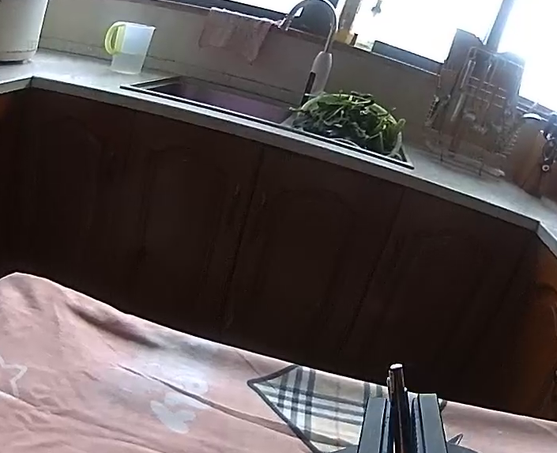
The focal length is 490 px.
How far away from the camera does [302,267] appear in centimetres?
126.4

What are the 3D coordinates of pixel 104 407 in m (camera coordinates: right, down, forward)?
(-0.142, 0.133, 0.347)

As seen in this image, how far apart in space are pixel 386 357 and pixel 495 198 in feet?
1.756

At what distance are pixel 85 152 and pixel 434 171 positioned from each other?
0.935 meters

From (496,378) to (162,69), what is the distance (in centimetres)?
146.8

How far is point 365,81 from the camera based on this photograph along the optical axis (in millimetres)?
1583

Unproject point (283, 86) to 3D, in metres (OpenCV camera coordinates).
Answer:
(0.001, -0.474, 1.622)

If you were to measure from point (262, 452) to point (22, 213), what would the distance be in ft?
4.149

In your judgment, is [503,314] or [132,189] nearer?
[503,314]

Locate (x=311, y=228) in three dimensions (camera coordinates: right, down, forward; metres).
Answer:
(0.083, 0.006, 1.222)

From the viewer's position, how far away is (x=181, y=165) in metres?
1.212

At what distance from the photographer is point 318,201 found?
3.913 feet

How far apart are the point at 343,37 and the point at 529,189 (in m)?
0.803

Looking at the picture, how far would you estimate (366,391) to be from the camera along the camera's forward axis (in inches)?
17.05

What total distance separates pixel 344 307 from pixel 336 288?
0.060 meters

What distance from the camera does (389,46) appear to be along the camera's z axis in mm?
1678

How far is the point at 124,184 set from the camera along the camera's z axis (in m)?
1.252

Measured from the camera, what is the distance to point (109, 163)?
1239 millimetres

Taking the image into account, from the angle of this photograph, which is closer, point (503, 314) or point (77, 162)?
point (503, 314)

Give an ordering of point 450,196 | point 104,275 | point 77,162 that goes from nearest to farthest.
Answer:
1. point 450,196
2. point 77,162
3. point 104,275

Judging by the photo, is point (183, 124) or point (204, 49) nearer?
point (183, 124)

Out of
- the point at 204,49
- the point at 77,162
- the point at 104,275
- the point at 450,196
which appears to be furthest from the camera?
the point at 204,49

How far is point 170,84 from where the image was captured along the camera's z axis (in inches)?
56.86
